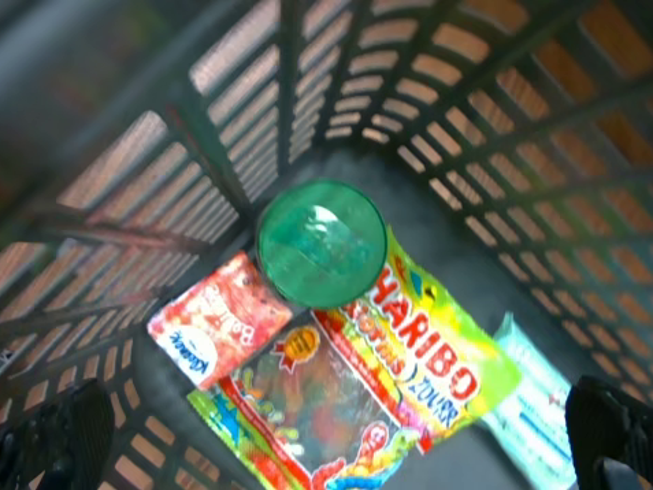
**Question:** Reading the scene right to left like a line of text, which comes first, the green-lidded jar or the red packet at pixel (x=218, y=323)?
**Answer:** the green-lidded jar

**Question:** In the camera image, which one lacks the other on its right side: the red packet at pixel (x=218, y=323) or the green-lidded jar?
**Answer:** the green-lidded jar

